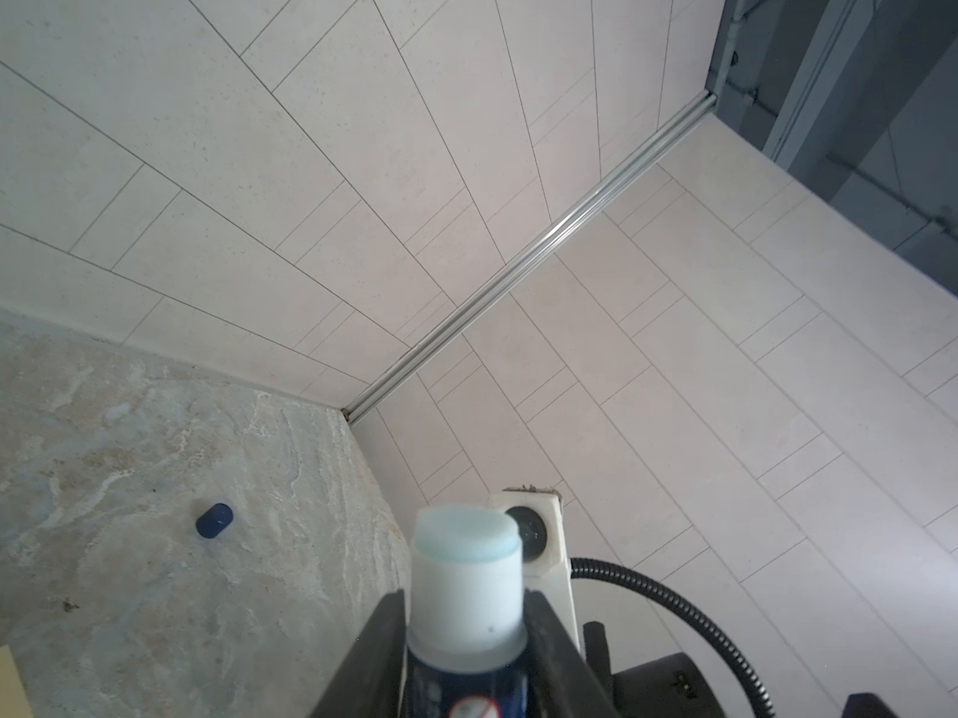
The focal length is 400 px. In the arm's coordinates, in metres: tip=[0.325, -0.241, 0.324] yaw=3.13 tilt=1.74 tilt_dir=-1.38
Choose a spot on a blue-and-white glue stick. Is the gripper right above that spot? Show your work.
Blue-and-white glue stick: pixel (466, 578)
Going straight down, the gripper lands: below the picture
Error right in the picture ≈ -0.016 m
Error up in the picture ≈ -0.019 m (as if seen from straight overhead; perspective puts the point's pixel above the landing spot)
Picture right, in the arm's axes = (cos(yaw), sin(yaw)) = (cos(3.13), sin(3.13)) = (-1.000, 0.012)
Picture up, in the arm's axes = (-sin(yaw), cos(yaw)) = (-0.012, -1.000)
Move = error right * picture right + error up * picture up = -0.016 * (-1.000, 0.012) + (-0.019) * (-0.012, -1.000) = (0.016, 0.019) m
New position = tip + move = (0.325, -0.241) + (0.016, 0.019) = (0.341, -0.222) m
Distance to move = sqrt(0.016^2 + 0.019^2) = 0.025 m
Lined up (within 0.02 m)? 0.025 >= 0.02, so no
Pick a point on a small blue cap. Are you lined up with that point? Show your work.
Small blue cap: pixel (214, 519)
Going straight down, the gripper lands: below the picture
Error right in the picture ≈ -0.057 m
Error up in the picture ≈ 0.304 m
Picture right, in the arm's axes = (cos(yaw), sin(yaw)) = (cos(3.13), sin(3.13)) = (-1.000, 0.012)
Picture up, in the arm's axes = (-sin(yaw), cos(yaw)) = (-0.012, -1.000)
Move = error right * picture right + error up * picture up = -0.057 * (-1.000, 0.012) + 0.304 * (-0.012, -1.000) = (0.053, -0.305) m
New position = tip + move = (0.325, -0.241) + (0.053, -0.305) = (0.378, -0.546) m
Distance to move = sqrt(0.053^2 + (-0.305)^2) = 0.310 m
Lined up (within 0.02 m)? 0.310 >= 0.02, so no
